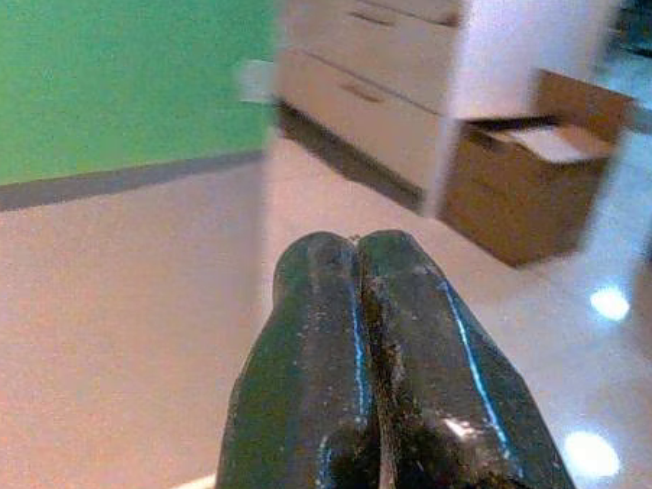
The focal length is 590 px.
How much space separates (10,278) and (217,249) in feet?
0.701

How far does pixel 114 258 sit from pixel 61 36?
229 millimetres

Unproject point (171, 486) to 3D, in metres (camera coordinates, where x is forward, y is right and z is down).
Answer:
(0.850, -0.224, 0.350)

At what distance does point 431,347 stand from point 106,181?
21.55 inches

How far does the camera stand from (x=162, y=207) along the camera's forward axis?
0.605 metres

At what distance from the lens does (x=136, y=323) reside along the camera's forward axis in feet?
2.177

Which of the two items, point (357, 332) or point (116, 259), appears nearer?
point (357, 332)

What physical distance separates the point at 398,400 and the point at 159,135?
0.541m

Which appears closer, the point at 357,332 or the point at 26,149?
the point at 357,332

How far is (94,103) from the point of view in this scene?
515mm

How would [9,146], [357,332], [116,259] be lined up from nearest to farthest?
[357,332] < [9,146] < [116,259]

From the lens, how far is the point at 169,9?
50.8 cm

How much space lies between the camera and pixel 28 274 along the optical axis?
22.31 inches

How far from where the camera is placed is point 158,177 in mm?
586

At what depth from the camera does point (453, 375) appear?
63 mm

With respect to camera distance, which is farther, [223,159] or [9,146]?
[223,159]

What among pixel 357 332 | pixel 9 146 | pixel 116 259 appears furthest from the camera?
pixel 116 259

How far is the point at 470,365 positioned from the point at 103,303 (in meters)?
0.621

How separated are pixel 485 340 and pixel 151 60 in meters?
0.517

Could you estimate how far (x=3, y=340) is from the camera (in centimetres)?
59.0

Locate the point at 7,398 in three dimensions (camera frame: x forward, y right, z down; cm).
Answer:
(63.0, -34.6, 16.8)

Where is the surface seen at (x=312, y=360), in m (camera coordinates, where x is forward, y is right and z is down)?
(0.063, -0.001, 0.013)

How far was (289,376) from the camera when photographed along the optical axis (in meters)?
0.062
